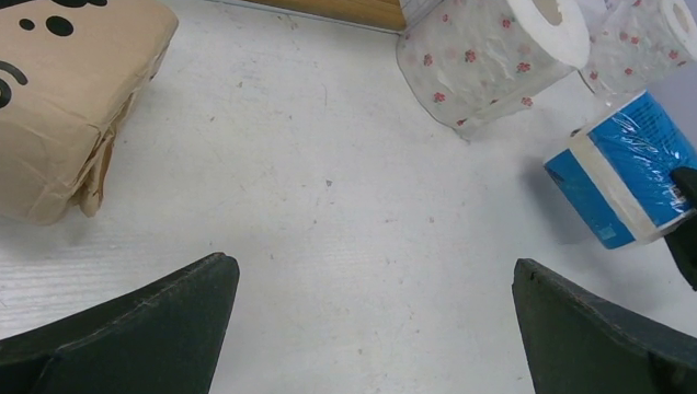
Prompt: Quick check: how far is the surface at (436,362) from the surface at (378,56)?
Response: 24.9 cm

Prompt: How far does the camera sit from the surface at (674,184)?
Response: 35.9 cm

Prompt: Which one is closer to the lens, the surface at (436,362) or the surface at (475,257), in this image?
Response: the surface at (436,362)

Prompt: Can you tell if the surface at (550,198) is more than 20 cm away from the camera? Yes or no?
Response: yes

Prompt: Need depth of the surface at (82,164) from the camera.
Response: 17.7 cm

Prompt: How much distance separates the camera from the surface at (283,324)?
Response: 28.3 cm

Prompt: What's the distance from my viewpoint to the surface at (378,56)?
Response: 40.0 cm

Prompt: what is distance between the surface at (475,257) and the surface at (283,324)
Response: 18.2 cm

